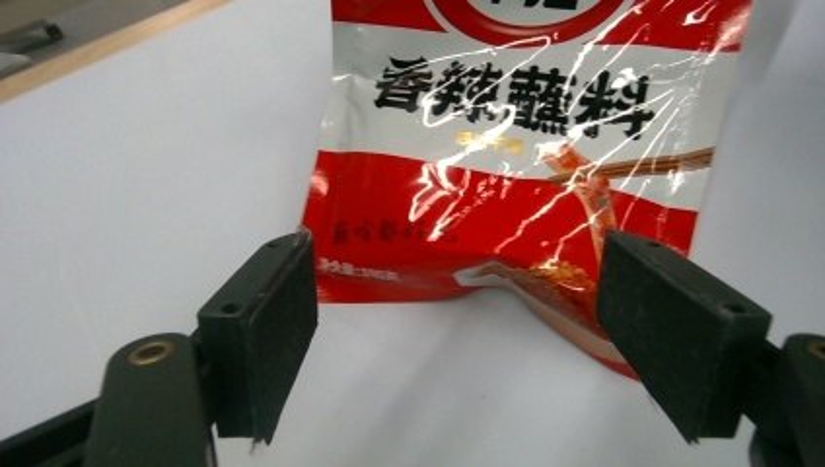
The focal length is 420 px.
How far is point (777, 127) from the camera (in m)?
0.24
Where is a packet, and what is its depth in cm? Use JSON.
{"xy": [522, 119], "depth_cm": 16.3}
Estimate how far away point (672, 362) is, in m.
0.08
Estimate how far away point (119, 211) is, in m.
0.22
